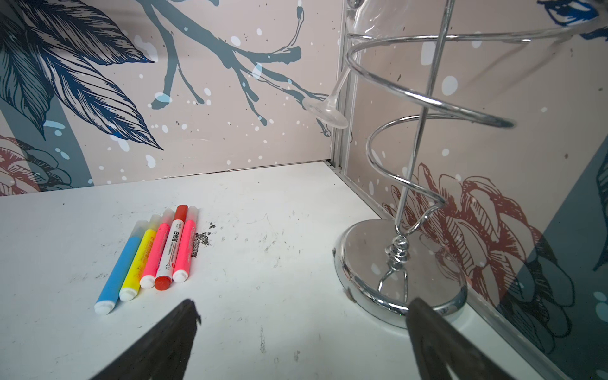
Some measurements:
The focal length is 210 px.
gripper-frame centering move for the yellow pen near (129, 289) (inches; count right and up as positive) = -7.0, -4.0
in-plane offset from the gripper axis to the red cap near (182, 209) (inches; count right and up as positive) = -7.4, -3.7
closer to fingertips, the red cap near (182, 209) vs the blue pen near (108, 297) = blue pen
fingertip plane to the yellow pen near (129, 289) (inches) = 3.7
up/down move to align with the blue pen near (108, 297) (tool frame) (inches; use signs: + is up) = -3.9
